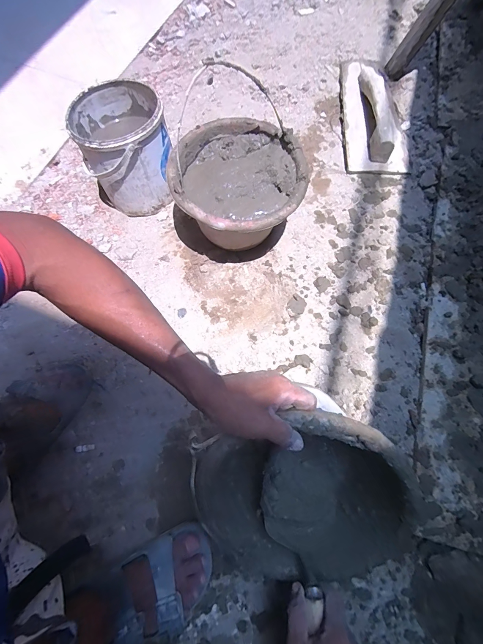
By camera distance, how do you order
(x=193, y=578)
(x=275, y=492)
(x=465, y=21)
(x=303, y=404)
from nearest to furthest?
1. (x=303, y=404)
2. (x=275, y=492)
3. (x=193, y=578)
4. (x=465, y=21)

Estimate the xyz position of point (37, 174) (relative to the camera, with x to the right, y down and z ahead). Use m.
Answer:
(-0.510, -0.370, 0.730)

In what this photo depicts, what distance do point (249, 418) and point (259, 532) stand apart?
0.743ft

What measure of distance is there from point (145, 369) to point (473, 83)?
1.125 meters

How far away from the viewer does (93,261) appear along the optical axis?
27.5 centimetres

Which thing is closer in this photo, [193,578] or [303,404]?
[303,404]

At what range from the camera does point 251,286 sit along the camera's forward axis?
0.639 meters

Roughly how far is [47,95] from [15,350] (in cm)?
70.2

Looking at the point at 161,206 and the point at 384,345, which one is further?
the point at 161,206

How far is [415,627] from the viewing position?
1.587 ft

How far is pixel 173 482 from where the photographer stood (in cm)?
51.4

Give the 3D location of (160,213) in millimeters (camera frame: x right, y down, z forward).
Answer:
(-186, -249, 682)

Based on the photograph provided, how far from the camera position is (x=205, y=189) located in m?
0.541

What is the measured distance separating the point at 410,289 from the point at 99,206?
0.711 metres

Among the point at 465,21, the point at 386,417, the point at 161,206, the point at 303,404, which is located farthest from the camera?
the point at 465,21

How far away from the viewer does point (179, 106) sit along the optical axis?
79.9 cm

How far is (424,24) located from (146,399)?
1043 millimetres

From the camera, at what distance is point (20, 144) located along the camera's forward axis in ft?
2.465

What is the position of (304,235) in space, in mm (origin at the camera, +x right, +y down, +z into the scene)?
(136, -193, 671)

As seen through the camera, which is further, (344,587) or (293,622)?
(344,587)

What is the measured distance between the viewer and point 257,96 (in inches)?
31.90

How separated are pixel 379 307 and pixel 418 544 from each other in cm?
39.4

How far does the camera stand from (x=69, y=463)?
525 millimetres
